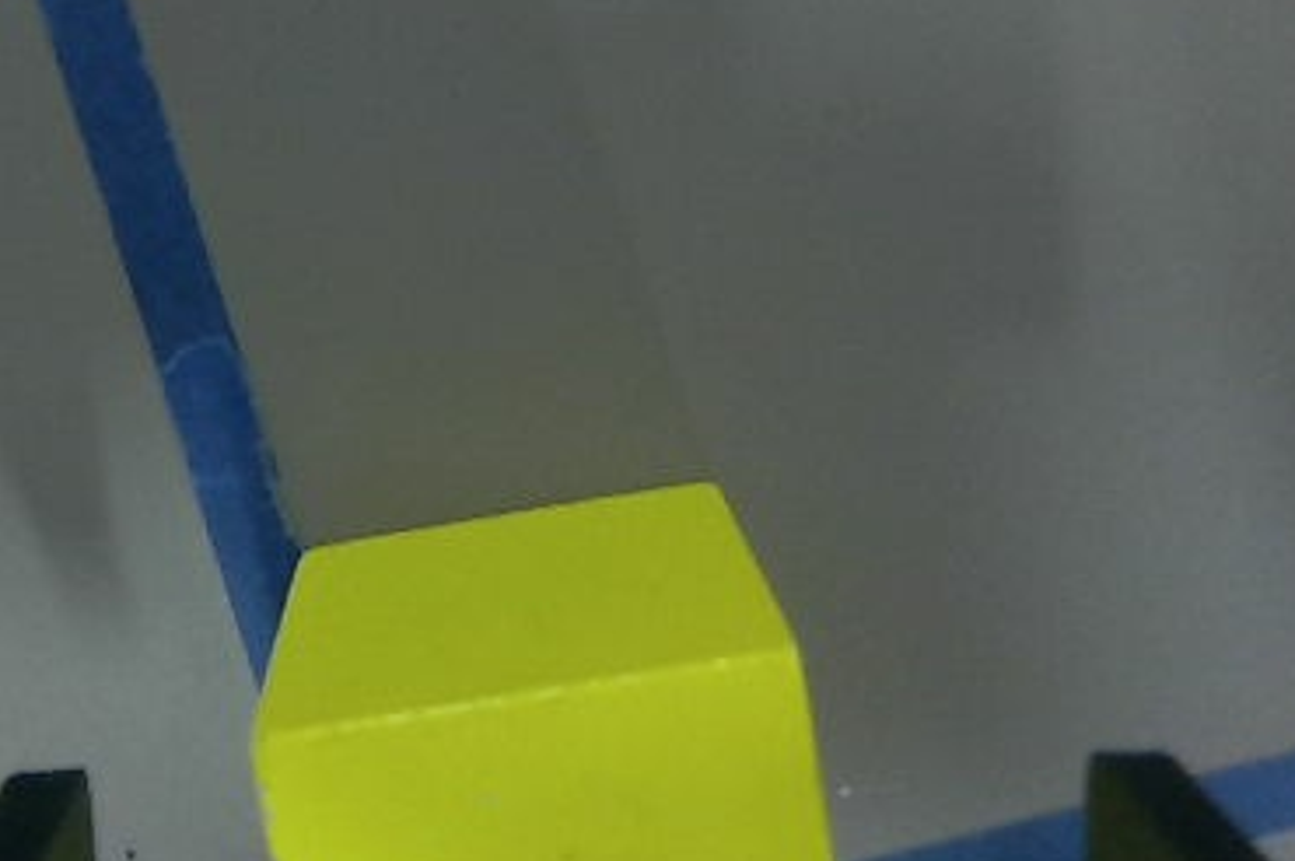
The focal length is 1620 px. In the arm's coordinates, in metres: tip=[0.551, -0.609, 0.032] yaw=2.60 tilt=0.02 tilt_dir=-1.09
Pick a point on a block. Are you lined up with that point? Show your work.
Block: at (540, 789)
Going straight down, the gripper lands at: (579, 798)
Offset right in the picture ≈ -0.005 m
Offset up in the picture ≈ 0.008 m
Picture right, in the arm's axes = (cos(yaw), sin(yaw)) = (cos(2.60), sin(2.60)) = (-0.857, 0.516)
Picture up, in the arm's axes = (-sin(yaw), cos(yaw)) = (-0.516, -0.857)
Move = offset right × picture right + offset up × picture up = -0.005 × (-0.857, 0.516) + 0.008 × (-0.516, -0.857) = (0.000, -0.009) m
Goal = tip + move = (0.551, -0.609) + (0.000, -0.009) = (0.551, -0.618) m
Distance to move = √(0.000² + (-0.009)²) = 0.009 m
Lined up (within 0.02 m)? 0.009 < 0.02, so yes
